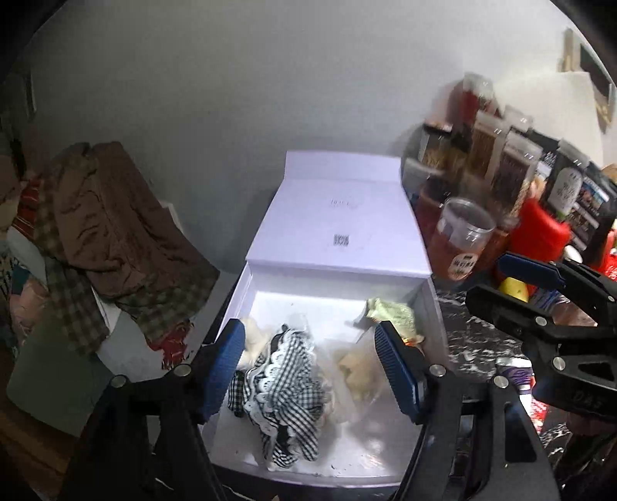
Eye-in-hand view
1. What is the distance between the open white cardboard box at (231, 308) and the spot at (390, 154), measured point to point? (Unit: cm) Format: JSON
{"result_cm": 41.1}
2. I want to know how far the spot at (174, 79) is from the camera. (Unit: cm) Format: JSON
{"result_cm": 37.8}
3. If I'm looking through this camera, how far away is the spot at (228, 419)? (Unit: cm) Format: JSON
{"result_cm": 19.1}
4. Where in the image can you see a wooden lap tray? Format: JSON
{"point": null}
